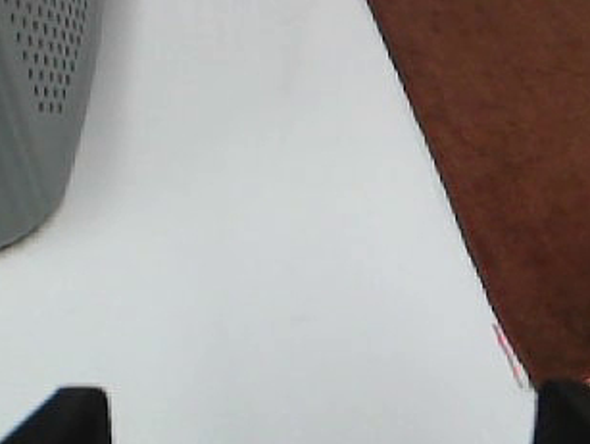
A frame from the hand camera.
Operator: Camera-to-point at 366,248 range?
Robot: 45.0 cm
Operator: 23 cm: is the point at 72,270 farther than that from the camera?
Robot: yes
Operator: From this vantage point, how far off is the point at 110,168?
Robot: 49.0 cm
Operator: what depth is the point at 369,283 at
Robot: 43.7 cm
